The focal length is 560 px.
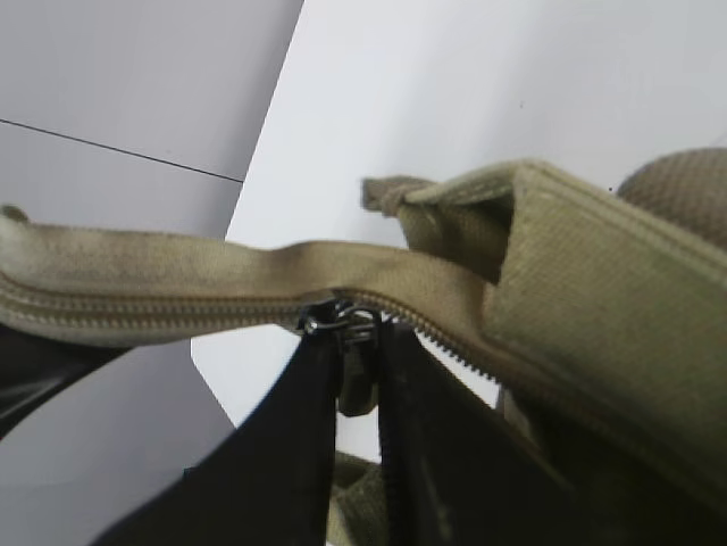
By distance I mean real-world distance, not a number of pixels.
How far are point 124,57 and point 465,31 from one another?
1.407 ft

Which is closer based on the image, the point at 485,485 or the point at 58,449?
the point at 485,485

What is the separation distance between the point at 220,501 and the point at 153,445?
106.9 centimetres

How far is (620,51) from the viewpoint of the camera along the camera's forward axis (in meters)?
0.315

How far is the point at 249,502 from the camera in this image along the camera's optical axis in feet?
0.203

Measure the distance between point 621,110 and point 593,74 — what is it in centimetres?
3.1

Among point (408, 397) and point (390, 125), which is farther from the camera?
point (390, 125)

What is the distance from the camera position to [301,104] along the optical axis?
0.568m

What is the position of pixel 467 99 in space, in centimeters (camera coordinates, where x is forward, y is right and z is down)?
(39.9, 7.2, -10.9)

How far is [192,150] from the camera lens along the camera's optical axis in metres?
0.748

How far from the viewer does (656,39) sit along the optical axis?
30.0cm

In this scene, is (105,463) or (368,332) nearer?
(368,332)

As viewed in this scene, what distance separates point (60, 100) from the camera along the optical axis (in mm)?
639

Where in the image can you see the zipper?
[172, 305]

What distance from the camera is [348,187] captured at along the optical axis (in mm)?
492

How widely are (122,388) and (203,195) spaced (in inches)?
13.97

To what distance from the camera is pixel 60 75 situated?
62.5cm

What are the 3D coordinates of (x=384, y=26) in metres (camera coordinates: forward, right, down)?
(0.480, 0.016, -0.193)

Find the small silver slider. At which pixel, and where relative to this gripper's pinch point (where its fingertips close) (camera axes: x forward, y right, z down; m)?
[353,338], offset (-0.005, -0.001, -0.007)
